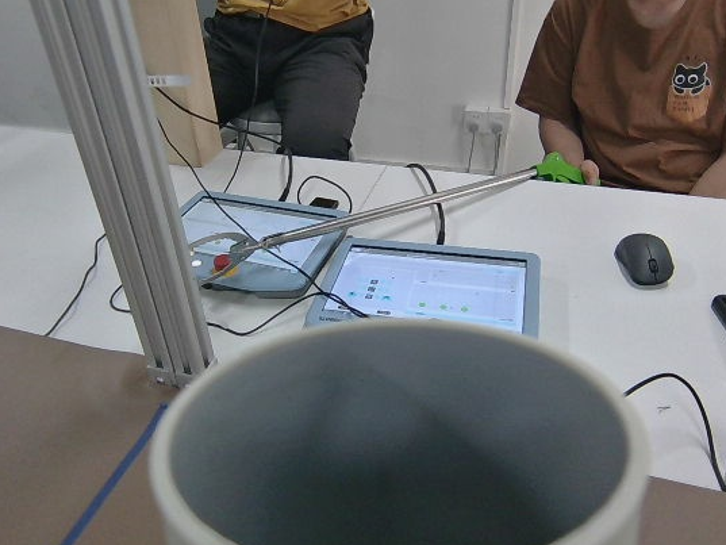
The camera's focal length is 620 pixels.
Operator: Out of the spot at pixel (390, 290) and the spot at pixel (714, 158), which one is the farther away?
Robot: the spot at pixel (714, 158)
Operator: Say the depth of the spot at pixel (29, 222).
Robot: 1124 mm
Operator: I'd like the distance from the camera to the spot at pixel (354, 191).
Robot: 1156 mm
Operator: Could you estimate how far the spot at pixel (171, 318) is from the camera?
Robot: 578 mm
